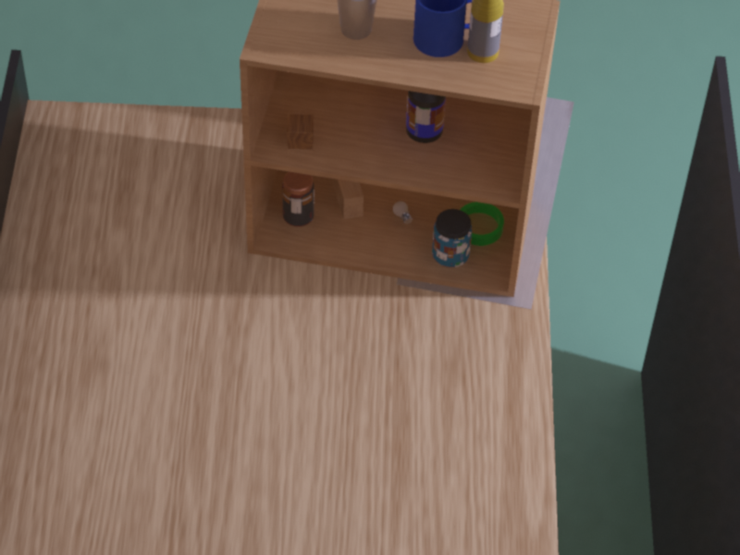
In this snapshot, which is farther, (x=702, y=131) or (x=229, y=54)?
(x=229, y=54)

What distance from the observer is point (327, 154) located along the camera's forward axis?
345.9 cm

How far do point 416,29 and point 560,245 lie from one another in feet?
5.601

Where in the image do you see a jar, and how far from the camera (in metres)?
(298, 199), 3.615 metres

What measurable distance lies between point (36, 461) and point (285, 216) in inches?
27.65

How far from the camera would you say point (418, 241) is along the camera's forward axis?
3.670 meters

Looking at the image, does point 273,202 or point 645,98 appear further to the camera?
point 645,98

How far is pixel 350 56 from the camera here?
10.676 feet

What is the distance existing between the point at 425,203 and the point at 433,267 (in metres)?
0.166

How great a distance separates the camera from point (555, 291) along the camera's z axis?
15.631 feet

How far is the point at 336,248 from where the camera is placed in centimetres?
365.5

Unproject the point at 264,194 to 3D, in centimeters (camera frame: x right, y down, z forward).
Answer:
(-20.7, -16.2, 366.1)

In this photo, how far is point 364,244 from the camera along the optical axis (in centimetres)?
366.3

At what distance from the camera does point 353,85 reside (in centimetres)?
357.2

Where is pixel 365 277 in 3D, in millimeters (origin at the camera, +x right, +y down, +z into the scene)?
(-8, 1, 3628)

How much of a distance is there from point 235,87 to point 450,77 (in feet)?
6.669

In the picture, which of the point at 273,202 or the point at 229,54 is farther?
the point at 229,54

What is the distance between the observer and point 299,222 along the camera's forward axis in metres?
3.669
